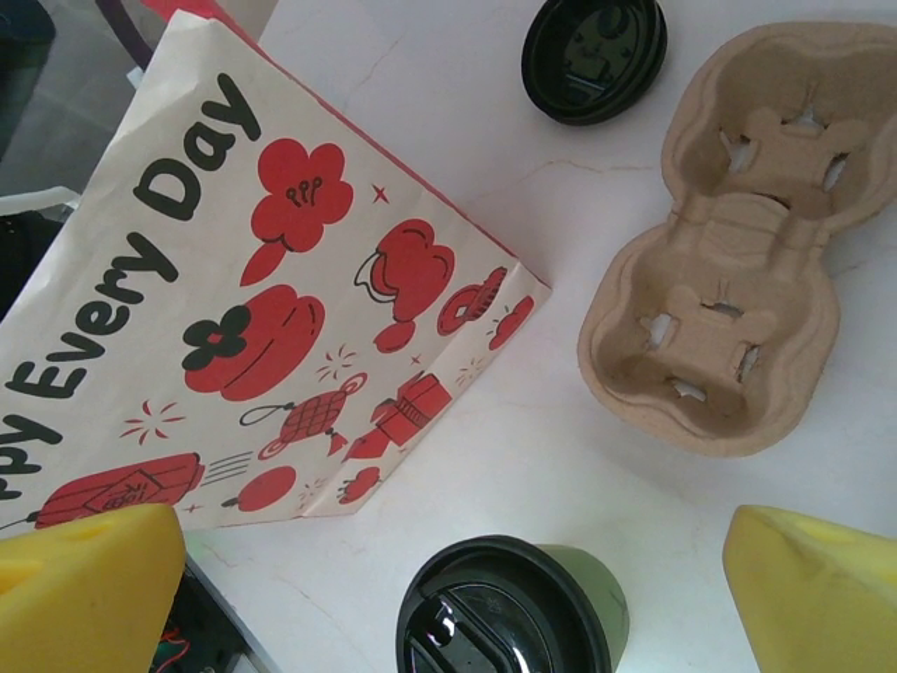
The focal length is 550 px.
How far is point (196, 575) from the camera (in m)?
0.458
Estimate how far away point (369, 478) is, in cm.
36.8
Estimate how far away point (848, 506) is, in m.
0.256
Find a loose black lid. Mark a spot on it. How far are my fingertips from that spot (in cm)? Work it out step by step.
Where the fingertips would meet: pixel (453, 533), depth ~ 9.4 cm
Loose black lid: pixel (596, 58), depth ~ 35.5 cm
Forward = object depth - fingertip depth = 35.5 - 9.4 = 26.1 cm
Right of the fingertips ~ 9.6 cm
Down from the fingertips ~ -21.4 cm
Distance = sqrt(forward**2 + right**2 + down**2) = sqrt(26.1**2 + 9.6**2 + (-21.4)**2) = 35.1 cm
